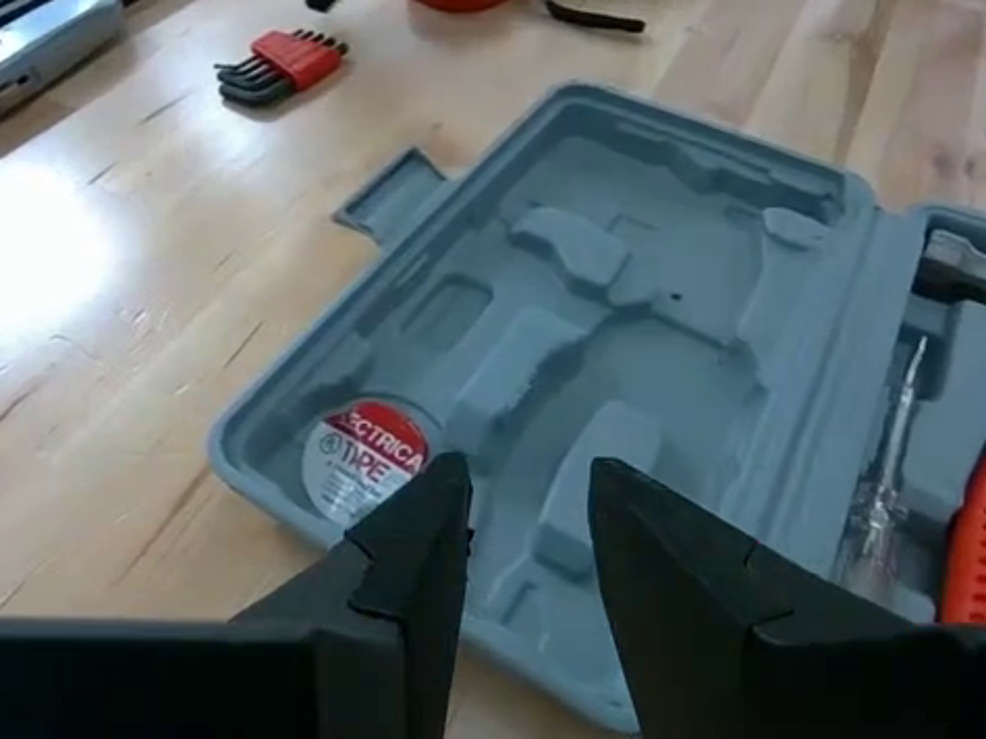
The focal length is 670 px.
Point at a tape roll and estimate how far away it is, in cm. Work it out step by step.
Pixel: (362, 459)
Edges: (307, 494), (415, 412)
Span in pixels = sqrt((415 - 307)**2 + (494 - 412)**2) = 136 px
Real span ~ 3.7 cm
Distance = focal length * real span / span in pixels = 670 * 3.7 / 136 = 18.2 cm
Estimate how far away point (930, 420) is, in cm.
17.8
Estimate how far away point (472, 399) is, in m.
0.182
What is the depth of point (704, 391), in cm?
19.9
